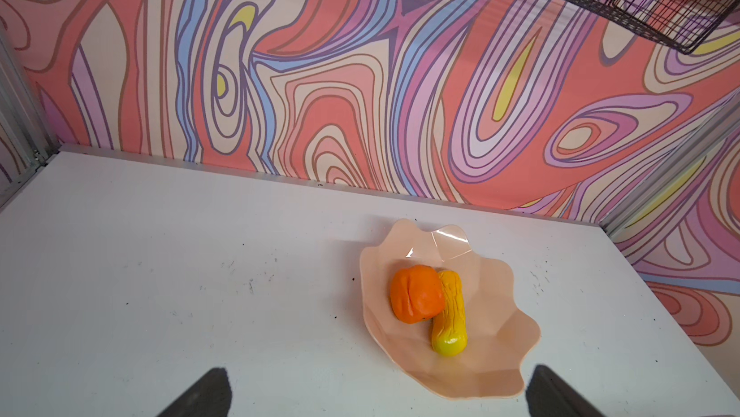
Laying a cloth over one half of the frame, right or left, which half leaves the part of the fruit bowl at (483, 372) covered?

right

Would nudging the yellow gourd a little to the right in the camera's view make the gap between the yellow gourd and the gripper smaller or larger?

larger

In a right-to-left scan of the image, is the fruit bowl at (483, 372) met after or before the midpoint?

before

